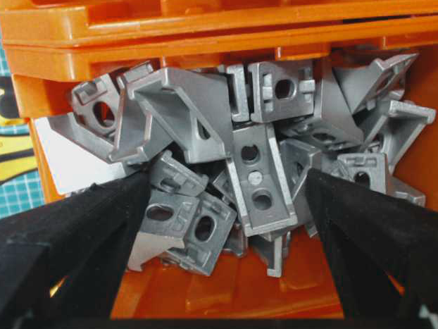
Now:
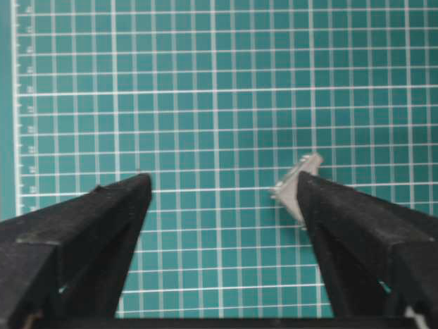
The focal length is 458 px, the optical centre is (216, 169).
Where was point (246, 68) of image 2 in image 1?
out of view
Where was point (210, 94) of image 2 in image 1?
out of view
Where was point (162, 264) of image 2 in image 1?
out of view
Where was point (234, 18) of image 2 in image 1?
out of view
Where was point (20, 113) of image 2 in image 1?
out of view
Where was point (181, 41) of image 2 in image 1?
out of view
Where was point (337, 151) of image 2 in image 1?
out of view
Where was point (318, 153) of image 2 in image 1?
out of view
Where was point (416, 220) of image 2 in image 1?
on the gripper
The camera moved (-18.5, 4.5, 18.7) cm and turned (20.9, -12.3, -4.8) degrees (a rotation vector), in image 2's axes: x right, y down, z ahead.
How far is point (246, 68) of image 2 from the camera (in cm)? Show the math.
Same point in image 1: out of view, so can't triangulate
Depth by eye ≈ 22.4 cm
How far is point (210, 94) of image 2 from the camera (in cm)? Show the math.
Same point in image 1: out of view, so can't triangulate
Depth by eye ≈ 22.4 cm
